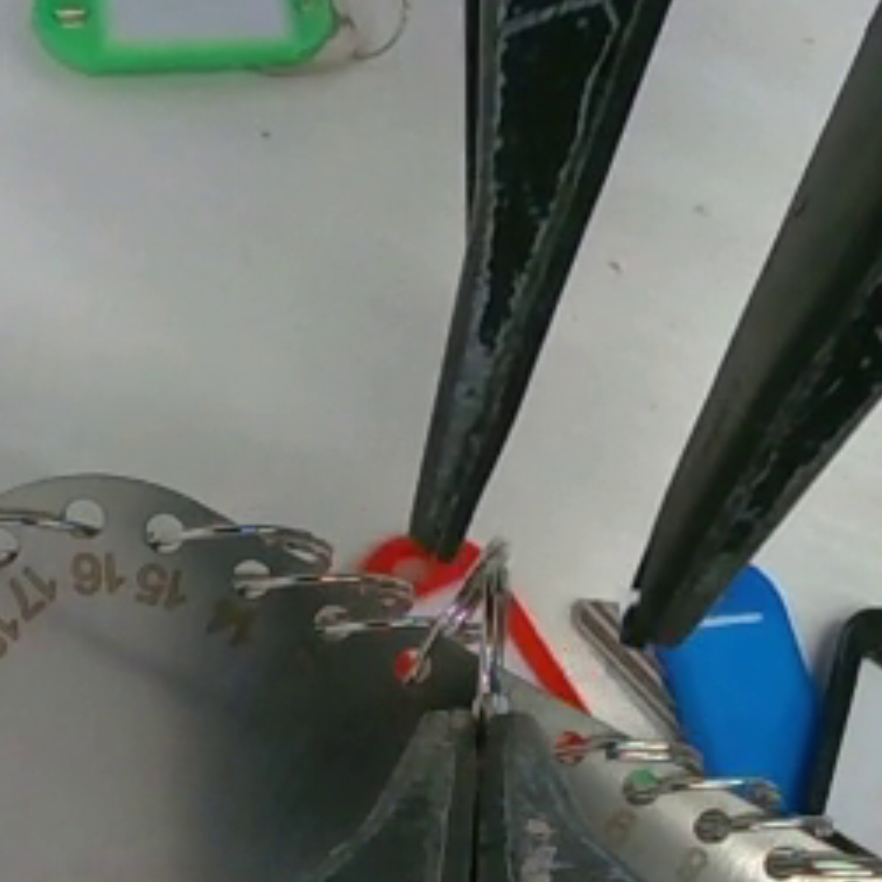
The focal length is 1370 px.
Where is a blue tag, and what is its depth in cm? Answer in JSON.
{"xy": [740, 680], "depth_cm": 20.6}
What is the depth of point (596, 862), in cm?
9.9
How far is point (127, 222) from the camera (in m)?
0.215
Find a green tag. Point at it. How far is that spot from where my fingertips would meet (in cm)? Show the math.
Where the fingertips would meet: pixel (479, 741), depth ≈ 14.9 cm
Green tag: pixel (148, 8), depth ≈ 22.4 cm
Forward = object depth − fingertip depth = 22.4 − 14.9 = 7.5 cm
Right of the fingertips ≈ -5.6 cm
Down from the fingertips ≈ -11.1 cm
Total distance = √(forward² + right² + down²) = √(7.5² + (-5.6)² + (-11.1)²) = 14.5 cm
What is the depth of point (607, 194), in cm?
23.5
